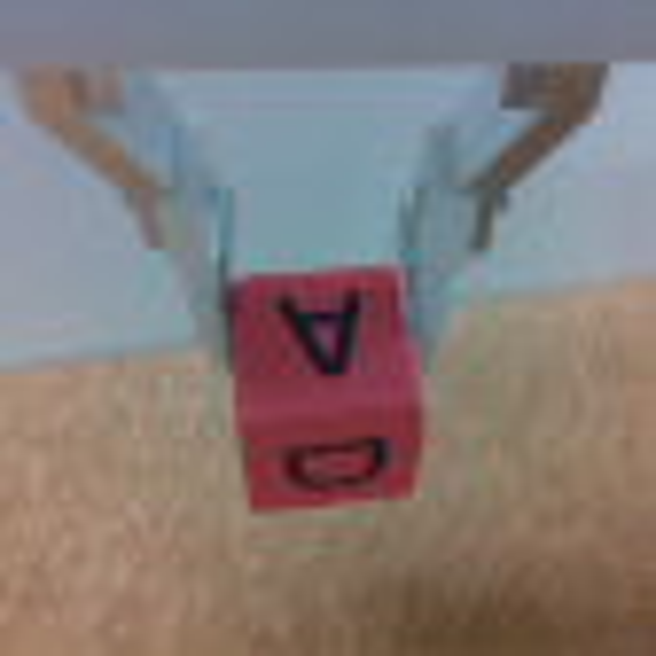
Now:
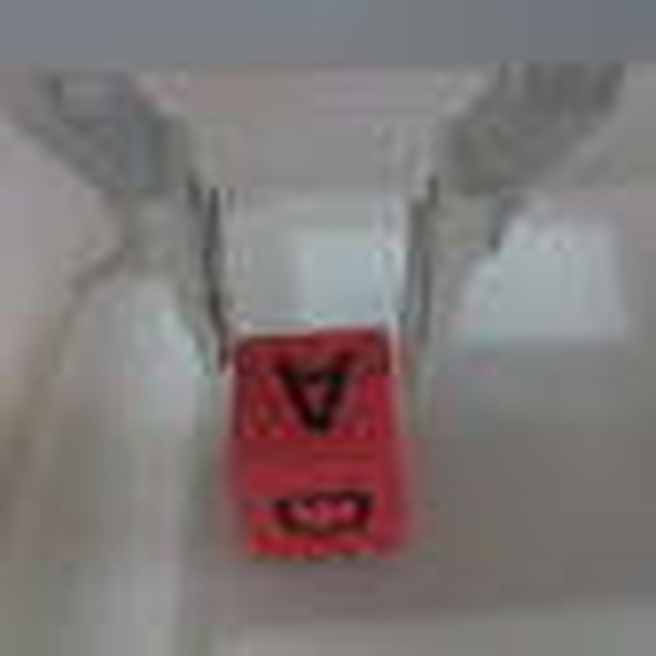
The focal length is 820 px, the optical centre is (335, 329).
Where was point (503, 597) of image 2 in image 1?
out of view
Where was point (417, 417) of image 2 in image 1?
out of view
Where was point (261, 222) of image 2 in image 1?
out of view
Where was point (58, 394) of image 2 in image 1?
out of view
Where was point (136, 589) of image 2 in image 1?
out of view
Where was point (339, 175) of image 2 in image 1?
out of view
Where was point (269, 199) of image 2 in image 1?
out of view
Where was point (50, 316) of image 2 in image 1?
out of view
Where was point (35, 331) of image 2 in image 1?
out of view
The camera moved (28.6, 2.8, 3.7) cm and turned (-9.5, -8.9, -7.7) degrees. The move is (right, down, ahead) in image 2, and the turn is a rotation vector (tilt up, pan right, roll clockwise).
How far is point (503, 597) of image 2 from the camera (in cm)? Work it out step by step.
In image 1: out of view, so can't triangulate
Depth ≈ 18.1 cm
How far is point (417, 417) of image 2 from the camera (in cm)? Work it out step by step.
In image 1: out of view, so can't triangulate
Depth ≈ 21.4 cm
